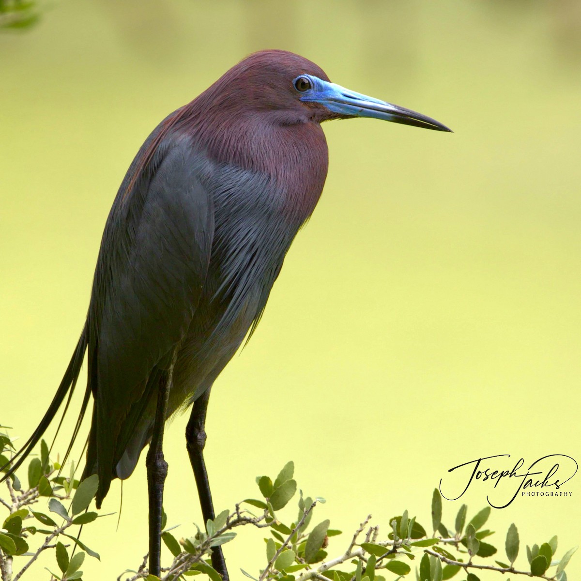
Q1. What depth would a depth sensor at the camera report for the green leaf located at x=315, y=541? (Unit: cm) Roughly is fine. Tell me briefly.
A1. Approximately 64cm.

Q2. Tell me how far into the scene the spot at x=284, y=73 sits, measured from the camera. (Unit: cm) Roughly is fine. Tell me briefly.
A2. About 66cm.

Q3. How far would I have to move to get from the green leaf located at x=315, y=541 to the spot at x=238, y=182 in a straight line? (Unit: cm) Roughly is fine. Tell me briefly.
A3. ~22cm

Q4. If you stretched a string from the spot at x=222, y=301 straight to the spot at x=284, y=73, how long would it be? (Unit: cm) Roughly is fine. Tell me briefly.
A4. Just about 15cm.

Q5. How far into the scene is the spot at x=222, y=301, counting from the camera? (Unit: cm) Roughly is fine. Tell me briefly.
A5. Roughly 68cm.

